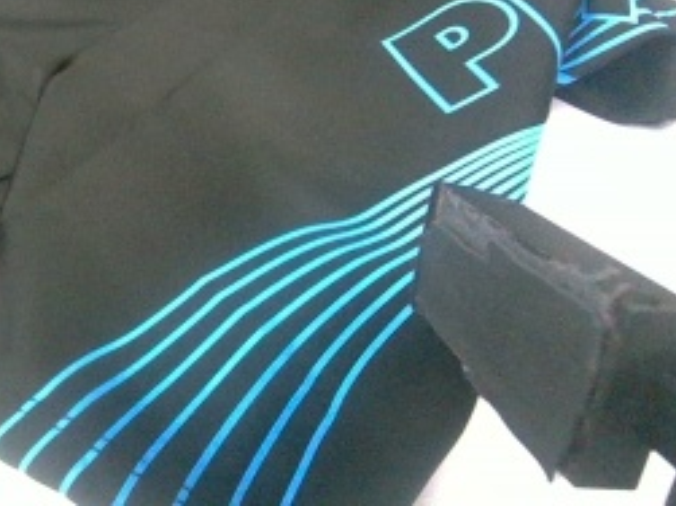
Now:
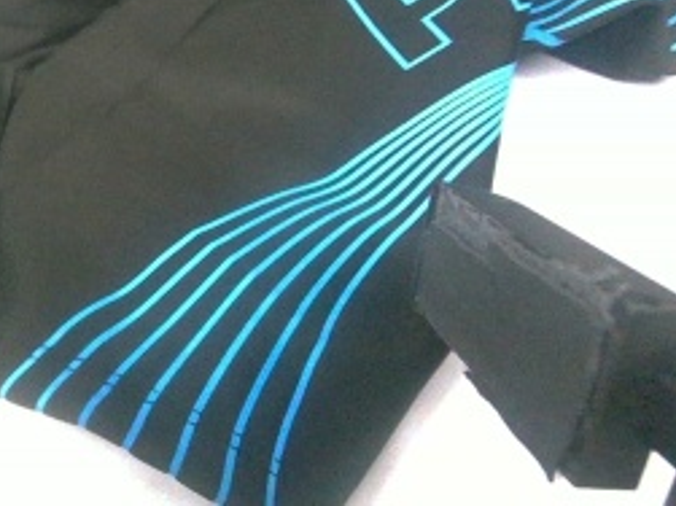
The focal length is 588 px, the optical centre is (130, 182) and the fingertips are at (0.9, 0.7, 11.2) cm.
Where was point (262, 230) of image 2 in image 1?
[282, 274]
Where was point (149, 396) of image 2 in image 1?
[137, 468]
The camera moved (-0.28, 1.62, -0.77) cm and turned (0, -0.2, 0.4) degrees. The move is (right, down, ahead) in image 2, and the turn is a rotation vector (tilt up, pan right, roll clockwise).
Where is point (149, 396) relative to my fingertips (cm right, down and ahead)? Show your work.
In image 1: (137, 468)
Lens distortion: small
Corrected for the turn = (137, 468) rotated by (0, 0.2, -0.4) degrees = (141, 468)
Disparity in y = 468 - 396 = 72 px
Pixels from centre = 468 - 182 = 286 px
Depth = (focal length * move down - pixels from centre * move ahead) / disparity = (588 * 1.62 - 286 * (-0.77)) / 72 = (952.56 - (-220.22)) / 72 = 1172.78 / 72 = 16.3 cm
Right of the camera = (x - centre x) * depth / focal length = (149 - 130) * 16.3 / 588 = 0.5 cm
Down from the camera = (y - centre y) * depth / focal length = (396 - 182) * 16.3 / 588 = 5.9 cm
Offset = (right, down, depth) - fingertips = (0.5, 5.9, 16.3) - (0.9, 0.7, 11.2) = (-0.4, 5.2, 5.1) cm
If I closed now, would that point be between the fingertips? no
